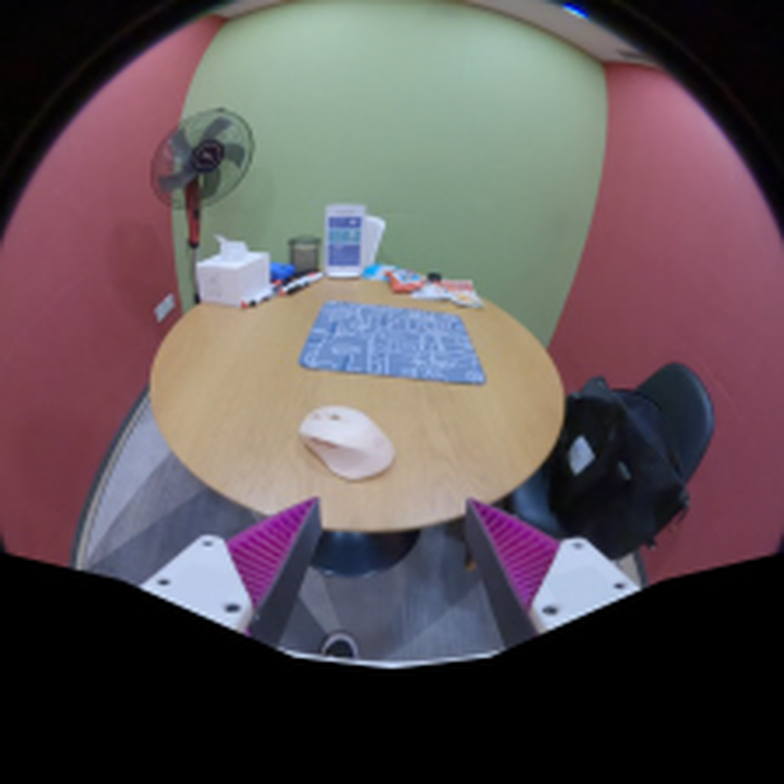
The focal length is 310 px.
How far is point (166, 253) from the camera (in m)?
1.224
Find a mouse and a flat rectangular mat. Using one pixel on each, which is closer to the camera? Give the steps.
Mouse: at (344, 439), depth ≈ 30.7 cm
Flat rectangular mat: at (390, 341), depth ≈ 54.2 cm
Depths: 30.7 < 54.2
Closer to the camera: mouse
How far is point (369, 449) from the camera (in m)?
0.314
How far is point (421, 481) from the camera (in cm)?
32.6
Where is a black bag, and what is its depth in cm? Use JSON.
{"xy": [631, 456], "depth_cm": 43.7}
